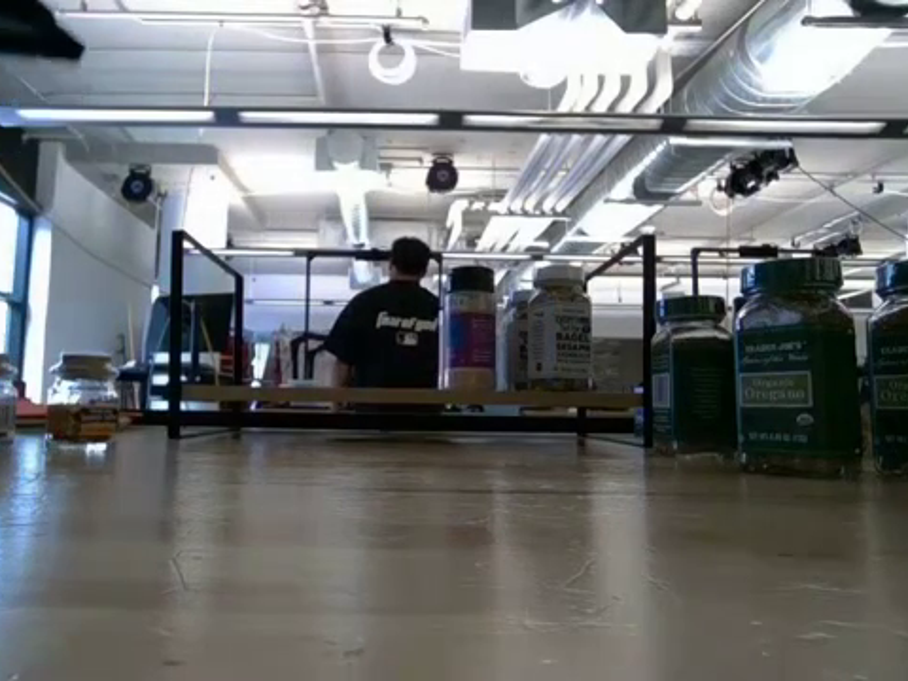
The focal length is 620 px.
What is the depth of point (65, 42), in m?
0.315
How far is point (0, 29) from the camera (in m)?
0.315
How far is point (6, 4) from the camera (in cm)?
27.3
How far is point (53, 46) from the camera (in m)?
0.315
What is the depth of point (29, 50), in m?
0.322
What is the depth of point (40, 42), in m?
0.315
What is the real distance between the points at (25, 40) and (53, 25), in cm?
1.7
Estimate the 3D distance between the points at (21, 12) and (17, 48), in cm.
5.3
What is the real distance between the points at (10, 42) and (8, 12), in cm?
4.8
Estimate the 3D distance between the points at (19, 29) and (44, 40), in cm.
1.4
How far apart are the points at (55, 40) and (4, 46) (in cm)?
2.9
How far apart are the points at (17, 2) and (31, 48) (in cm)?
4.5
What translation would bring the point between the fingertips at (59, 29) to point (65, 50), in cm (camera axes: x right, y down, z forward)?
-0.6, 0.2, 1.7
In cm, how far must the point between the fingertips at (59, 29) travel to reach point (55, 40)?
1.9
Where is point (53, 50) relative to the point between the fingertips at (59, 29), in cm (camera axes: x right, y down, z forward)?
-1.2, 0.2, 1.7
